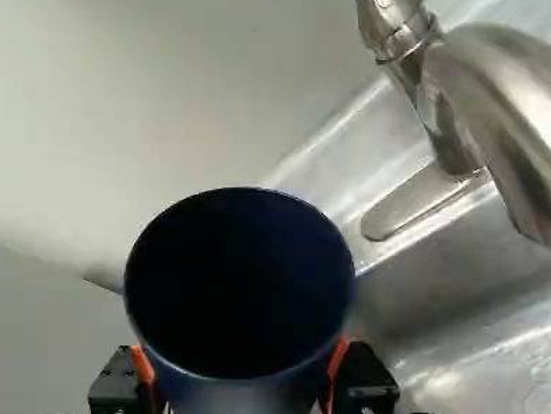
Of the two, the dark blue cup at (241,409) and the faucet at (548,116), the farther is the faucet.
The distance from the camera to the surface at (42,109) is 386 mm.
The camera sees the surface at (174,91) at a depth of 399 mm.
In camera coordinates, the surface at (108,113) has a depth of 401 mm.
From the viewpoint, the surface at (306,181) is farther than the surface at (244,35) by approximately 86 mm.
